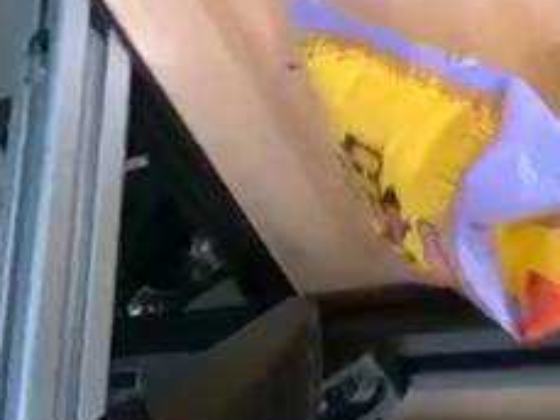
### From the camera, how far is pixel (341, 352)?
7.8 inches

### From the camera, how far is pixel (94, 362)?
7.5 inches

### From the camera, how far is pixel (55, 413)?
7.2 inches

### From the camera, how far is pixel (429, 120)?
5.4 inches

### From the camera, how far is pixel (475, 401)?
8.3 inches

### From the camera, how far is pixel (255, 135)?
8.0 inches

